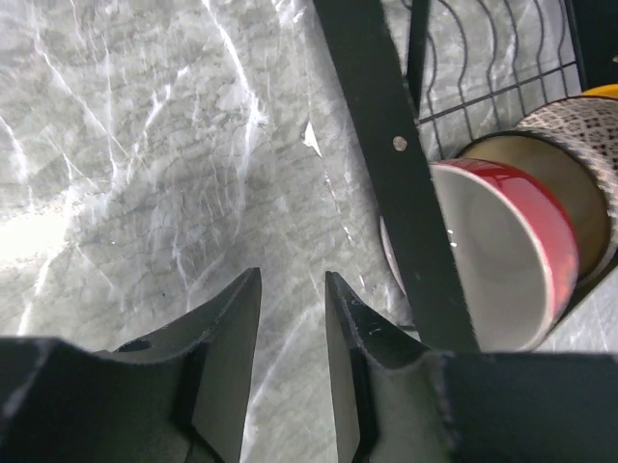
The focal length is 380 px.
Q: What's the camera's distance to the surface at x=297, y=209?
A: about 0.245m
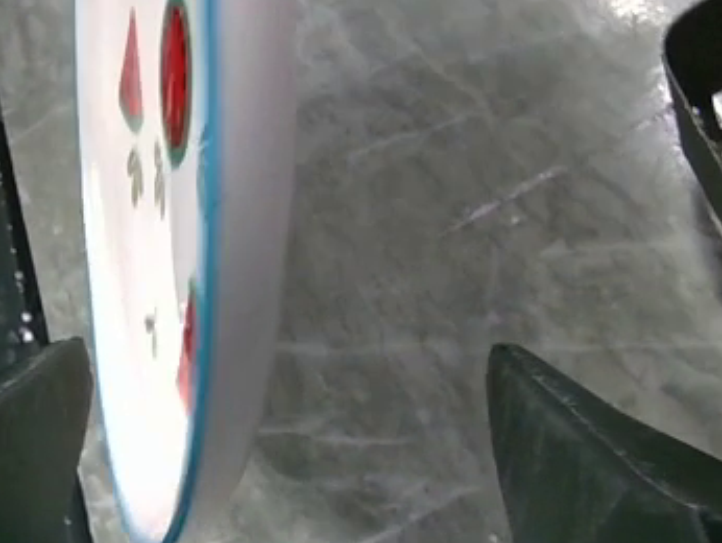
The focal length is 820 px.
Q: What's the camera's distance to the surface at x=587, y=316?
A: about 0.244m
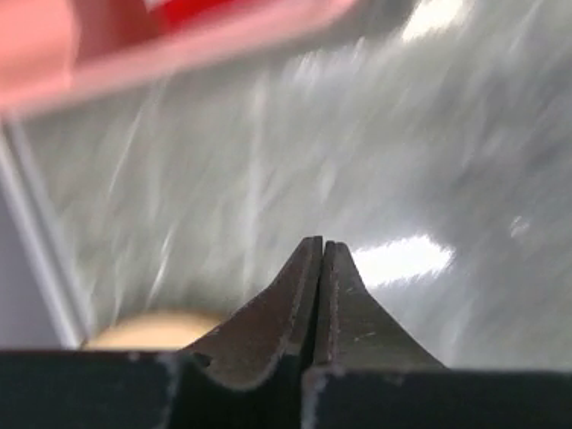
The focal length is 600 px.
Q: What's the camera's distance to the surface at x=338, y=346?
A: about 0.082m
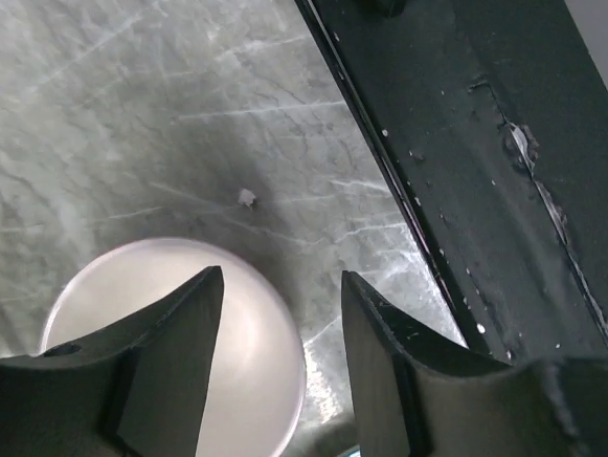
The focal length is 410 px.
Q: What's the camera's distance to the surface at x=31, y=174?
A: about 0.232m
